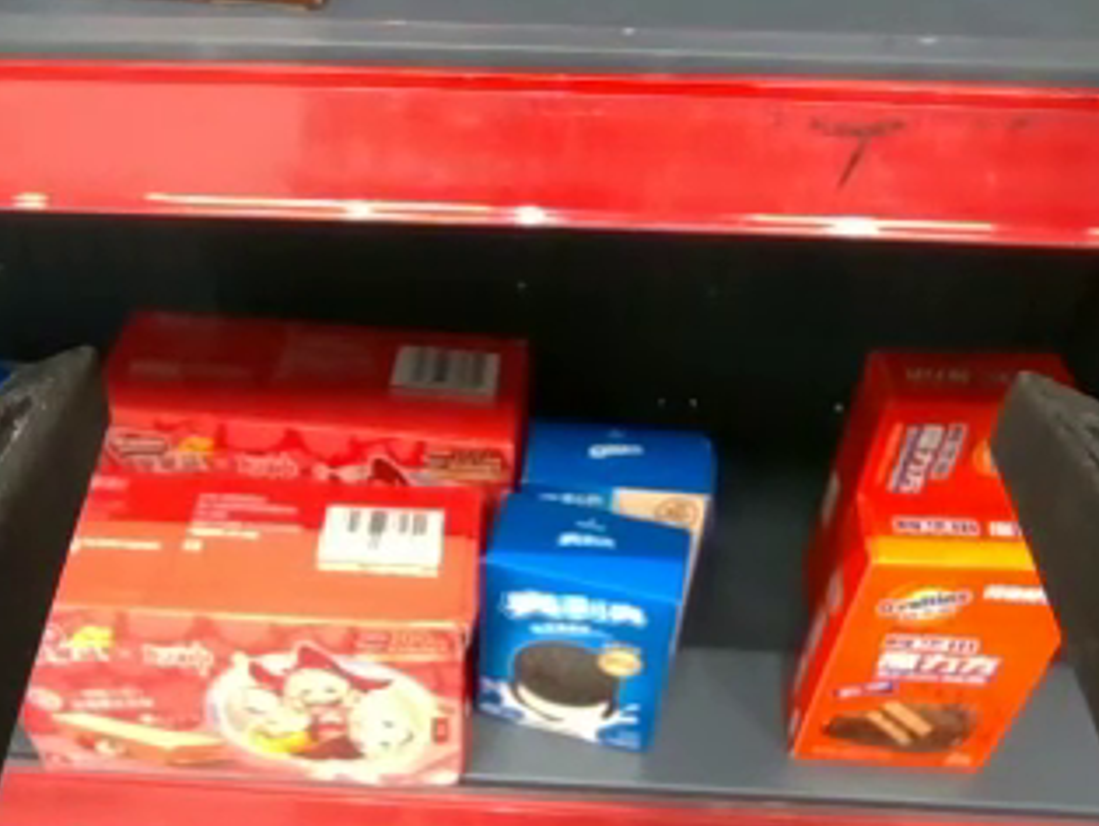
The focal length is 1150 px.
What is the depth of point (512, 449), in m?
0.59
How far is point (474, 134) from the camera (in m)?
0.31
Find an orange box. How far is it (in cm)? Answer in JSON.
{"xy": [918, 579], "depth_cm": 54.0}
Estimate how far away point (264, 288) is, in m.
0.74
